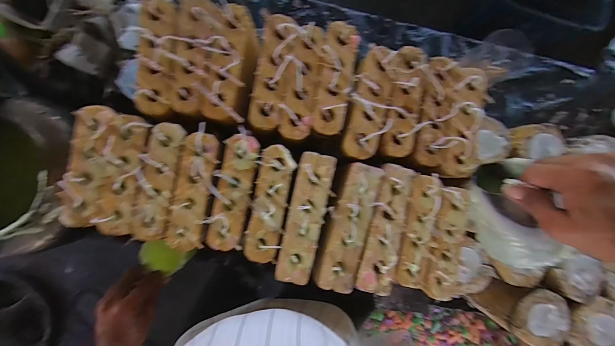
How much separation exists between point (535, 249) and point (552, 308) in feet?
0.737

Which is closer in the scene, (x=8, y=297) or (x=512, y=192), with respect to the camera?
(x=512, y=192)

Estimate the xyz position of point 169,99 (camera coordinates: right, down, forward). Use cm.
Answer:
(-19.2, -10.1, 37.3)

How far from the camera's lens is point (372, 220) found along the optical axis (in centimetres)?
38.1

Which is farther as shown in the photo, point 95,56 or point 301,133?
point 95,56

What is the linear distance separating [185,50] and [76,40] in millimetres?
325

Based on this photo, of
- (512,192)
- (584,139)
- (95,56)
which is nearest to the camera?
(512,192)

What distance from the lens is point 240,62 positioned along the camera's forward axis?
378 mm

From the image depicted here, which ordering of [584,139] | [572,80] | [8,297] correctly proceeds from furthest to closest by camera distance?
[8,297] → [572,80] → [584,139]

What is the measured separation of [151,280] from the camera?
0.426 m

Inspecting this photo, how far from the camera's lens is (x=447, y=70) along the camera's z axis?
1.297 feet

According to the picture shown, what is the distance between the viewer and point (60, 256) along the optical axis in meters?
1.171

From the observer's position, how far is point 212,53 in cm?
37.9

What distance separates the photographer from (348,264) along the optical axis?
37.8 centimetres

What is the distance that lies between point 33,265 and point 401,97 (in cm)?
158.0

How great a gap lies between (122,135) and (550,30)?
160.5cm

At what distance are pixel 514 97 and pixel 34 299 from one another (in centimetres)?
187.5

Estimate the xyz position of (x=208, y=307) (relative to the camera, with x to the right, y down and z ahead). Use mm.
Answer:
(-221, 299, 597)

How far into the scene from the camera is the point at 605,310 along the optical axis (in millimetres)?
440

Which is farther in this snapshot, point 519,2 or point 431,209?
point 519,2

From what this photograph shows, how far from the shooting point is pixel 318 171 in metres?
0.378

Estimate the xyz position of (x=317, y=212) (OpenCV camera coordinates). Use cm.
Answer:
(1.4, 5.5, 37.5)

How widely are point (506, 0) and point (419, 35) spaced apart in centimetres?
98.2
